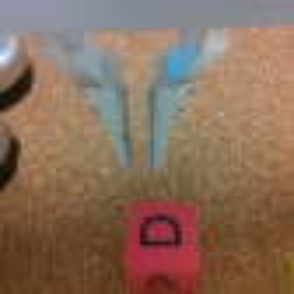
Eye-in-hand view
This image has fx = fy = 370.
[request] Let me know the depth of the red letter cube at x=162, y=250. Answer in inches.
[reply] 7.0
